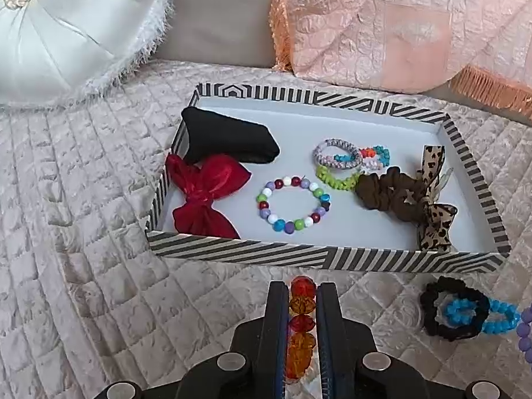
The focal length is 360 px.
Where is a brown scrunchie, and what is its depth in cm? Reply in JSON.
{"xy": [395, 193], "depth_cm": 33.9}
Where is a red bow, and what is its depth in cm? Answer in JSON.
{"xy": [209, 182], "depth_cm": 32.2}
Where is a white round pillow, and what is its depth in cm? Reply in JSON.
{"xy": [64, 7], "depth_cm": 33.1}
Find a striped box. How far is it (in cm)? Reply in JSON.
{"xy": [164, 242], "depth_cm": 27.1}
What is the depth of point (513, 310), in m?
0.285
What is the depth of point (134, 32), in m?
0.392
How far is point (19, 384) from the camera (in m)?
0.188
